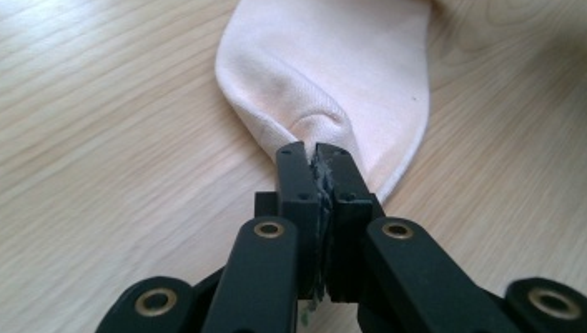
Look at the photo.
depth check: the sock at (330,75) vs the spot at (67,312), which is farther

sock at (330,75)

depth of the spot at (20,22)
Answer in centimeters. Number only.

12.4

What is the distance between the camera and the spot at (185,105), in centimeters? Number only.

12.1

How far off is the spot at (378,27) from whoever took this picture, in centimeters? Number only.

15.5

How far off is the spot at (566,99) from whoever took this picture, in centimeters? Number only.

16.1

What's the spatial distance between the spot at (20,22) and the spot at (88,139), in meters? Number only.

0.058

